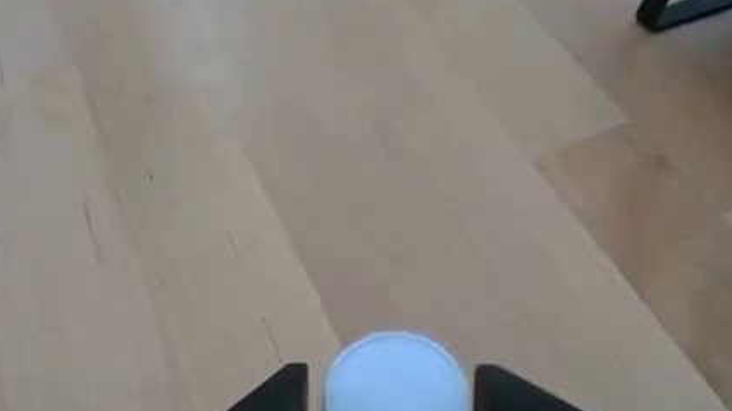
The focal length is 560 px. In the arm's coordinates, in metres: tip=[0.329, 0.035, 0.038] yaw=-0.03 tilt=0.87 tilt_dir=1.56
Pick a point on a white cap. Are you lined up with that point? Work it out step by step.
White cap: pixel (395, 379)
Where the gripper would land, going straight down: (401, 383)
Gap right in the picture ≈ -0.002 m
Gap up in the picture ≈ -0.002 m
Picture right, in the arm's axes = (cos(yaw), sin(yaw)) = (cos(-0.03), sin(-0.03)) = (1.000, -0.030)
Picture up, in the arm's axes = (-sin(yaw), cos(yaw)) = (0.030, 1.000)
Move = gap right · picture right + gap up · picture up = -0.002 · (1.000, -0.030) + (-0.002) · (0.030, 1.000) = (-0.002, -0.002) m
Target = tip + move = (0.329, 0.035) + (-0.002, -0.002) = (0.327, 0.033) m
Length of the move = √((-0.002)² + (-0.002)²) = 0.003 m
Lined up (within 0.02 m)? 0.003 < 0.02, so yes
